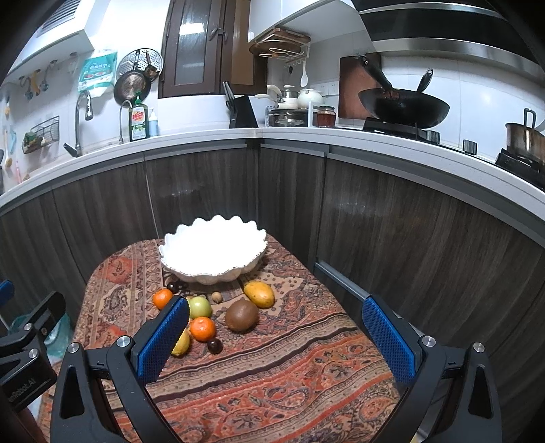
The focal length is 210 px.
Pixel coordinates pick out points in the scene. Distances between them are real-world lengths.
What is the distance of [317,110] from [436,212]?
36.54 inches

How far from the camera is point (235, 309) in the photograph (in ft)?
1.153

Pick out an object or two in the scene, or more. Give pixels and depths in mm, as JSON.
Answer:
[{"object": "mango", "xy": [260, 294], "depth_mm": 404}, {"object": "wok", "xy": [404, 109], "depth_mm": 425}, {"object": "small dark plum", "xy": [215, 346], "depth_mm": 308}, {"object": "brown kiwi", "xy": [241, 315], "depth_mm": 342}]

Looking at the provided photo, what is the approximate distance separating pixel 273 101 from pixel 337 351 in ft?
4.476

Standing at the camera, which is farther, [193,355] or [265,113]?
[265,113]

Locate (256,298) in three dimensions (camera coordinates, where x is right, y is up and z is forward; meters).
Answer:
(-0.038, -0.126, 0.402)

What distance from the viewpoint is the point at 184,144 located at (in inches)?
25.36

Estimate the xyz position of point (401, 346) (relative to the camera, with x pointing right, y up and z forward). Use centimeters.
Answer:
(4.9, -4.4, 6.2)

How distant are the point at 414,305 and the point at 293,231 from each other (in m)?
0.461

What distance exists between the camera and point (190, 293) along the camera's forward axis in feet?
1.440

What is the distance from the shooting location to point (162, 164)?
63.3cm

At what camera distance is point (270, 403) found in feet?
0.769

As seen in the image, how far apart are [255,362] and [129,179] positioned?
26.89 inches

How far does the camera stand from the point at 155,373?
0.202 ft

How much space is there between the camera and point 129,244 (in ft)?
2.193

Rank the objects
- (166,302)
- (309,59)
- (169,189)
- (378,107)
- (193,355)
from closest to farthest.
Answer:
(193,355) → (166,302) → (378,107) → (169,189) → (309,59)

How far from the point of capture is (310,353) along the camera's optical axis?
307 millimetres

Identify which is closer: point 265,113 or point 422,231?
point 422,231
